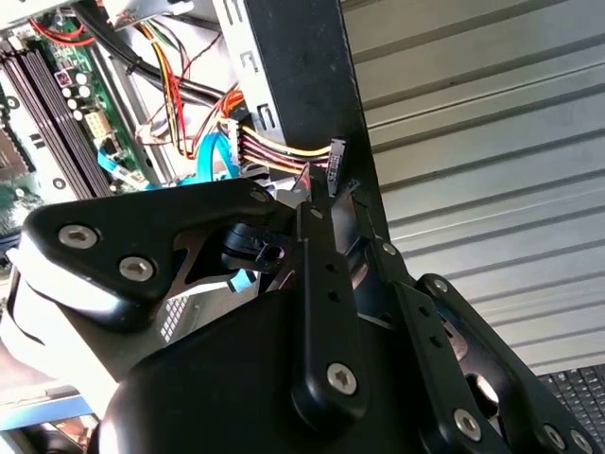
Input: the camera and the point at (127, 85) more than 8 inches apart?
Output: yep
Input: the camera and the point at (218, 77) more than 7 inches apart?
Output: yep
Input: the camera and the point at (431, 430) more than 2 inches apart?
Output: yep
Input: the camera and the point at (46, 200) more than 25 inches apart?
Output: nope
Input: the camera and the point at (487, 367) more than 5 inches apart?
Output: nope
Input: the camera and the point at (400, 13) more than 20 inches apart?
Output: nope
